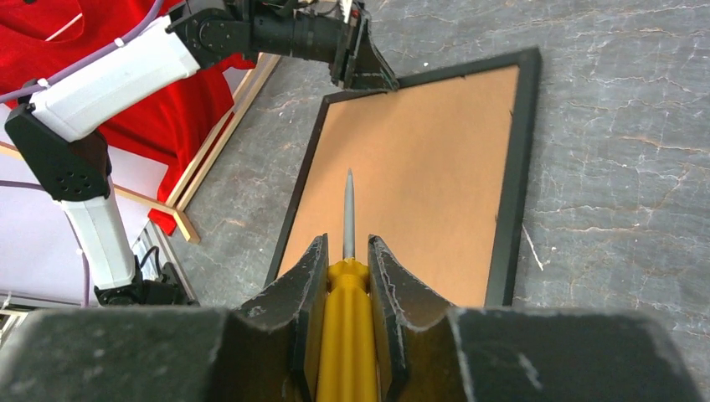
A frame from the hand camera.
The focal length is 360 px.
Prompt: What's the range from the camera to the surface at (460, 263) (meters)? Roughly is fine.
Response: The surface at (460, 263) sits about 0.37m away.

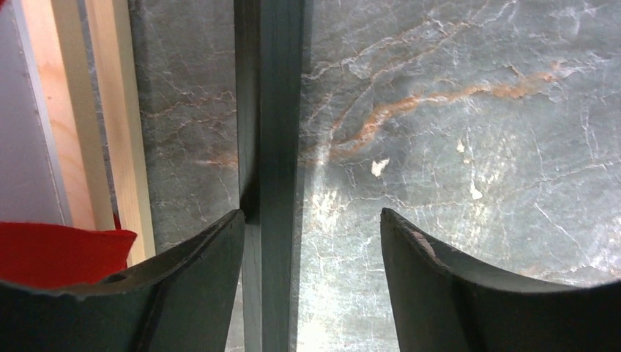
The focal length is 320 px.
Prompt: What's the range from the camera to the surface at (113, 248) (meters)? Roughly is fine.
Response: The surface at (113, 248) sits about 0.14m away.

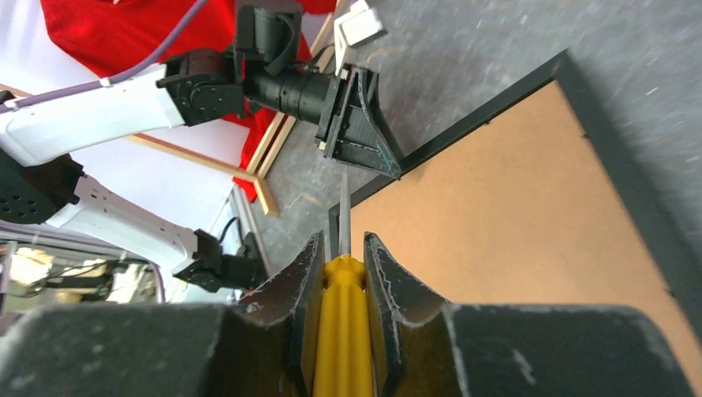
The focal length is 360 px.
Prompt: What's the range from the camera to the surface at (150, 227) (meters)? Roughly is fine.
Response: The surface at (150, 227) sits about 0.52m away.

